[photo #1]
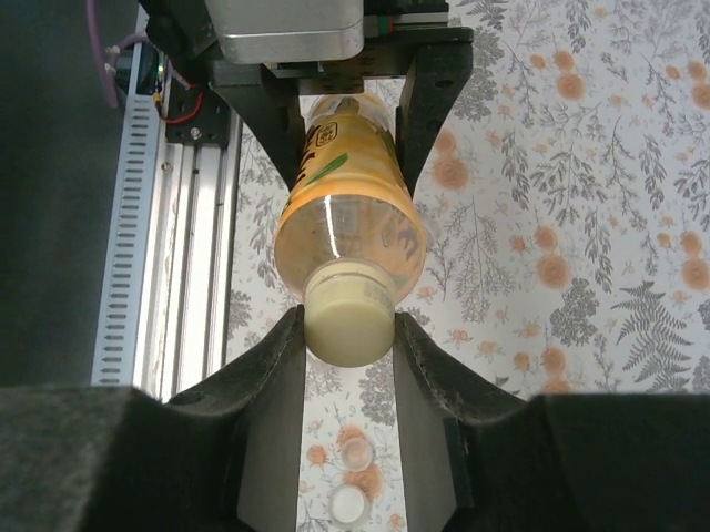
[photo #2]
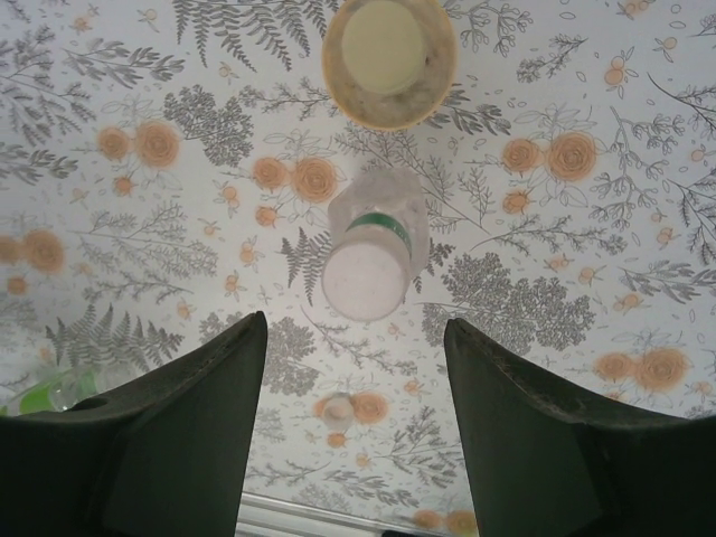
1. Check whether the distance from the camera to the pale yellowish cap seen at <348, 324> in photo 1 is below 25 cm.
Yes
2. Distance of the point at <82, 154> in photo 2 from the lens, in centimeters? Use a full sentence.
Looking through the camera, the point at <82, 154> in photo 2 is about 41 cm away.
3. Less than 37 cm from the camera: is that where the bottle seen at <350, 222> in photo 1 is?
Yes
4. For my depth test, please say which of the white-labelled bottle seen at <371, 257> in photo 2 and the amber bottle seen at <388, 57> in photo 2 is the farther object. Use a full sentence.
Measured from the camera, the farther of the white-labelled bottle seen at <371, 257> in photo 2 and the amber bottle seen at <388, 57> in photo 2 is the white-labelled bottle.
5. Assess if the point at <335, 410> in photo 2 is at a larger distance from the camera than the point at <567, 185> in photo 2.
Yes
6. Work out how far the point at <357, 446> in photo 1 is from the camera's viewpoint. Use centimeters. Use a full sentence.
The camera sees the point at <357, 446> in photo 1 at a depth of 46 cm.
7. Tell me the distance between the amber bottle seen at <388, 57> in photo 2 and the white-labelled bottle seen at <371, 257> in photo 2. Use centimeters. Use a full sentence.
The actual distance between the amber bottle seen at <388, 57> in photo 2 and the white-labelled bottle seen at <371, 257> in photo 2 is close to 8 cm.
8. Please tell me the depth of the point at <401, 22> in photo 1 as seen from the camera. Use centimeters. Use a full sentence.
Along the camera's viewing axis, the point at <401, 22> in photo 1 is 17 cm out.
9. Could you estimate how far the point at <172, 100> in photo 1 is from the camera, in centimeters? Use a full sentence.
The point at <172, 100> in photo 1 sits 51 cm from the camera.
